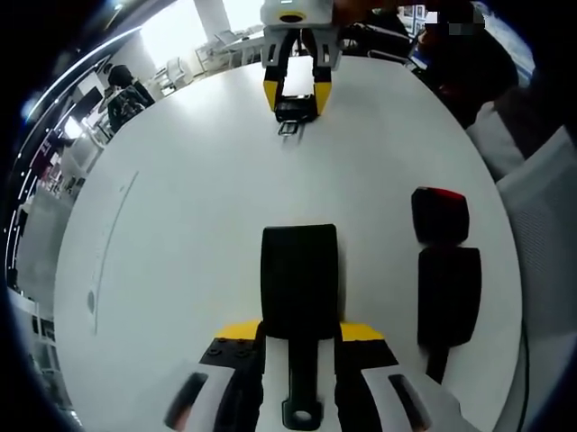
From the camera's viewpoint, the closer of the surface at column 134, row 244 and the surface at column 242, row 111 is the surface at column 134, row 244.
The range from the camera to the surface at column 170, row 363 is 0.120 m.
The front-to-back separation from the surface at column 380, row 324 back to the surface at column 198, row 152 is 0.109 m.
